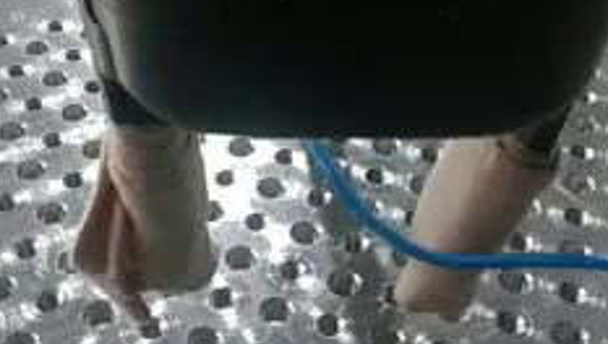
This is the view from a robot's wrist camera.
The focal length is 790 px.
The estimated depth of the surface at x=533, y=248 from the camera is 9 in.
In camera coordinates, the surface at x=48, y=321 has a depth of 8 in.
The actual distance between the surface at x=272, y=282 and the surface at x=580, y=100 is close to 5 in.
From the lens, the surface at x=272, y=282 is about 8 in away.
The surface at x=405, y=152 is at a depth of 10 in.
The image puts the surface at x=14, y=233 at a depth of 8 in.
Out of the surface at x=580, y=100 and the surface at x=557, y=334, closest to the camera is the surface at x=557, y=334.
